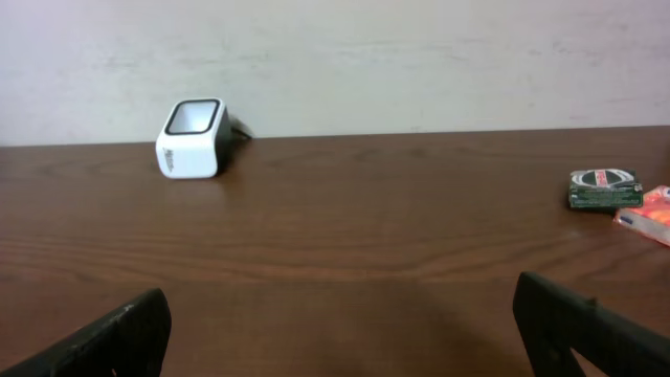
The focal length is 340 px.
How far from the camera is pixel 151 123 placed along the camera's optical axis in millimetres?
627

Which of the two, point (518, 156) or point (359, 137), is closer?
point (518, 156)

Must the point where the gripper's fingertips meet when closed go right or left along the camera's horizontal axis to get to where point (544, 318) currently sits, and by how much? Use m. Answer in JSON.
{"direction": "right", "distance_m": 0.051}

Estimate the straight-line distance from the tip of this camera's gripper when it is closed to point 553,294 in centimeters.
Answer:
5.5

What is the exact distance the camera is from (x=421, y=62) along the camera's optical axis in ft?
1.80

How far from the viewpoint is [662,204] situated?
351 mm

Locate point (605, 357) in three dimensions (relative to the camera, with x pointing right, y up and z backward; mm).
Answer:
(52, -32, -64)

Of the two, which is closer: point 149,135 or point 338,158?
point 338,158

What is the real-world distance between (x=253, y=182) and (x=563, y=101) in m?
0.53

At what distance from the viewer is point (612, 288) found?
0.30 meters

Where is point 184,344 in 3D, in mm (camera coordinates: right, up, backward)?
(-119, -127, -273)

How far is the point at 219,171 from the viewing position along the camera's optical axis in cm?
52.4

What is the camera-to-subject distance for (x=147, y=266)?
35.3 centimetres

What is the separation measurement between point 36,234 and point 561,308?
1.749ft

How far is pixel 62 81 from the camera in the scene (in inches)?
23.44

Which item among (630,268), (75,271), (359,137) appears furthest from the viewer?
(359,137)

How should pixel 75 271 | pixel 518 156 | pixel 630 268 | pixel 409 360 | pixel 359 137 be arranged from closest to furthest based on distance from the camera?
1. pixel 409 360
2. pixel 630 268
3. pixel 75 271
4. pixel 518 156
5. pixel 359 137

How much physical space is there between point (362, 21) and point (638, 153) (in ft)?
1.50

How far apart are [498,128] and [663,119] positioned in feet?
0.90

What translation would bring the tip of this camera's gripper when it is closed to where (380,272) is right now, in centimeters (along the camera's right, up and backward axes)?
(4.7, -4.8, -23.3)

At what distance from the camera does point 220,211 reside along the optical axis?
0.43 metres

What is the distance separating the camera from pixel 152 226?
41.3 centimetres

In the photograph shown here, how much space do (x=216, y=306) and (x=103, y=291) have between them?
0.12m

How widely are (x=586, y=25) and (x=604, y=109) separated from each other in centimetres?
15.1

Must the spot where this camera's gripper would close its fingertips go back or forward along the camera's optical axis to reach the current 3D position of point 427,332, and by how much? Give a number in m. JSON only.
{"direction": "forward", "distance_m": 0.175}

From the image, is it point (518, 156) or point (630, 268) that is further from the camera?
point (518, 156)

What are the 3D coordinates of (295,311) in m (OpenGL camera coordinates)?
(-0.032, -0.108, -0.295)
